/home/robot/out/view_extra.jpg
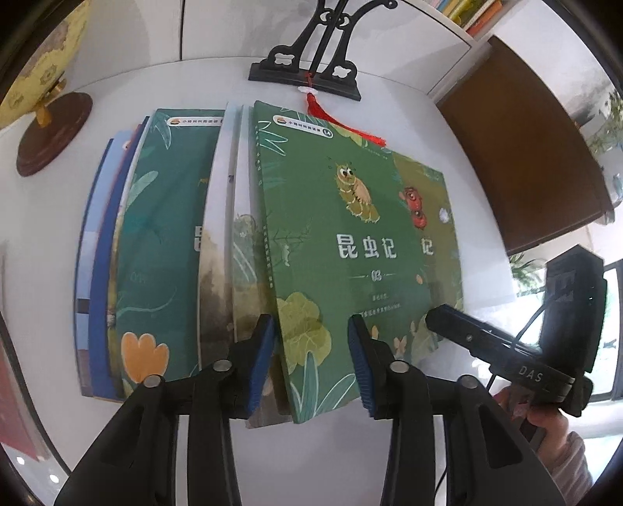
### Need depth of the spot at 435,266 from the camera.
It's 23.3 cm away.

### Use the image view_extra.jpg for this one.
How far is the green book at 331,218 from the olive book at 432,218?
The distance is about 15.9 cm.

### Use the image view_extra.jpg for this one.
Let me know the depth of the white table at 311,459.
The white table at 311,459 sits about 14.3 cm away.

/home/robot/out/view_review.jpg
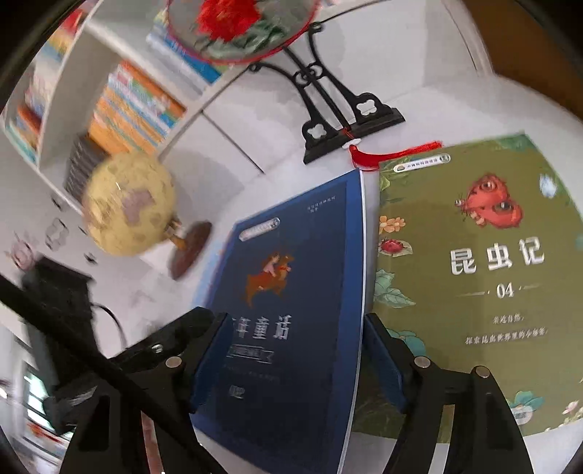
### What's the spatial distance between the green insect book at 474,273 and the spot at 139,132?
Estimated: 57.9 cm.

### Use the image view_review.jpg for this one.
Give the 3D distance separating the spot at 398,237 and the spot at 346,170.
My estimate is 12.9 cm.

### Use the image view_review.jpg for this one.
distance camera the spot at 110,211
Close to 24.2 cm.

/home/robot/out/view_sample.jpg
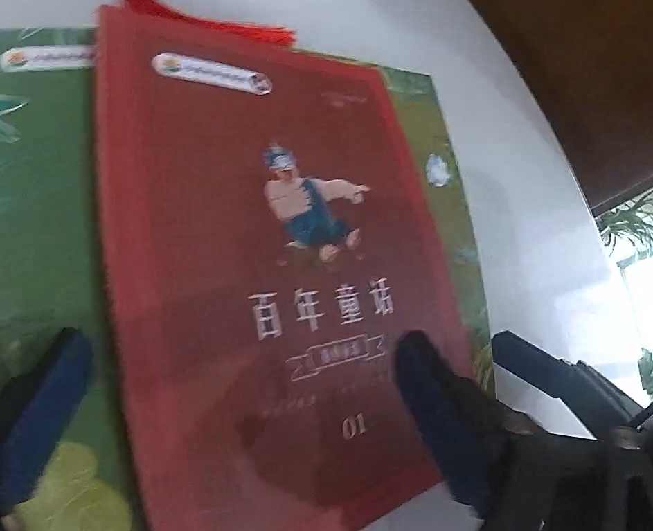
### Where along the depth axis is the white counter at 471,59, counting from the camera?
About 30.8 cm.

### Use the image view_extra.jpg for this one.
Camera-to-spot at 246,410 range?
It's 6.3 cm away.

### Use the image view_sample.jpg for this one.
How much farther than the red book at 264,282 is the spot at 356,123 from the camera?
Approximately 6.1 cm.

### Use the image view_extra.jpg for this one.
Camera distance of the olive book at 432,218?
Its depth is about 25.2 cm.

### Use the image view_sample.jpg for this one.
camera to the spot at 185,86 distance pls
Looks like 15.2 cm.

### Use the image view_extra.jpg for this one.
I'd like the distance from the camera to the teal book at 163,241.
That's 12.6 cm.

